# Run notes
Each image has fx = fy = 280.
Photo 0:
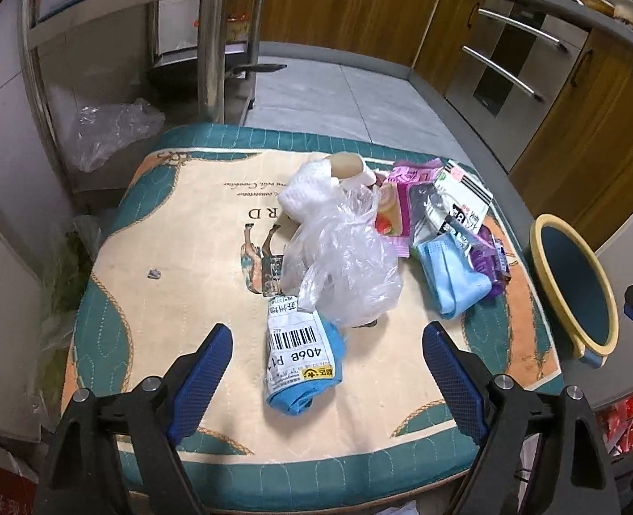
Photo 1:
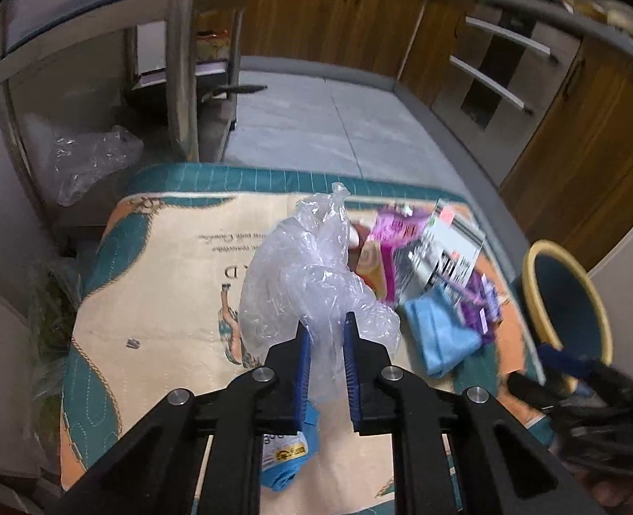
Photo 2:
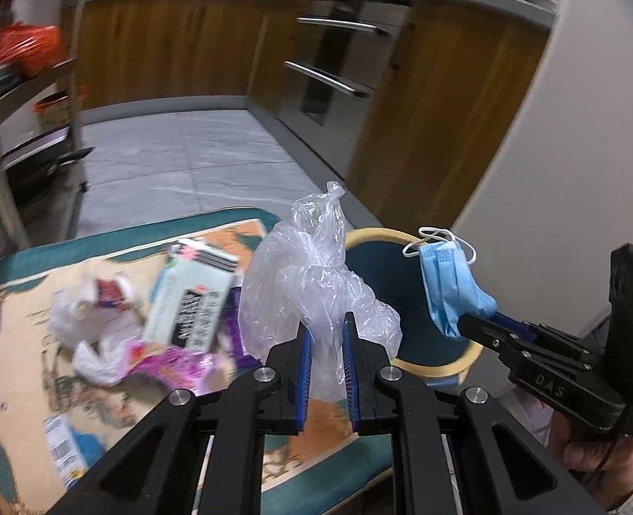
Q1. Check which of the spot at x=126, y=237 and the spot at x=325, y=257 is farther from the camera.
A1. the spot at x=126, y=237

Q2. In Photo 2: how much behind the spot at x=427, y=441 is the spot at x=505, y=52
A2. approx. 11.0 inches

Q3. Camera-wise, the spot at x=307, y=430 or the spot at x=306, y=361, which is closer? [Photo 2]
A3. the spot at x=306, y=361

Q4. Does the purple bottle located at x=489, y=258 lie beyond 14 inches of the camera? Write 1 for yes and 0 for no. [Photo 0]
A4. 0

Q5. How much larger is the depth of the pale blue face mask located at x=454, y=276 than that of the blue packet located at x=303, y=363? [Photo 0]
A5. approx. 2.7 inches

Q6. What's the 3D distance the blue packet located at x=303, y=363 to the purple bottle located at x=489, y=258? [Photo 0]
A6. approx. 8.9 inches

